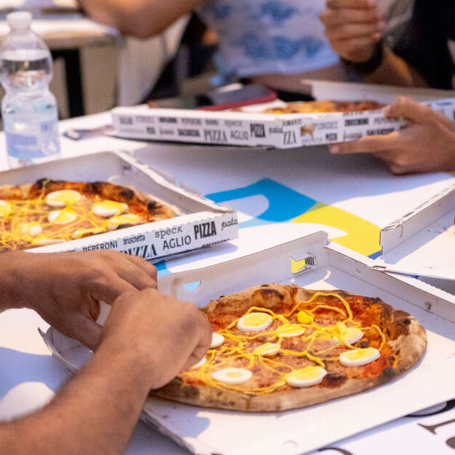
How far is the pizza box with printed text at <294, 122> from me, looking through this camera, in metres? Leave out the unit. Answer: 1.502
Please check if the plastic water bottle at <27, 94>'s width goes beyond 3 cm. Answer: yes
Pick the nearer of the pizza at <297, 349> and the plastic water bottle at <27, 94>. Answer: pizza
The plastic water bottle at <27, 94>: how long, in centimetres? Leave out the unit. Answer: 21.2
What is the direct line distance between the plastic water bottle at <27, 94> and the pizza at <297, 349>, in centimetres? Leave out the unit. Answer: 77.7
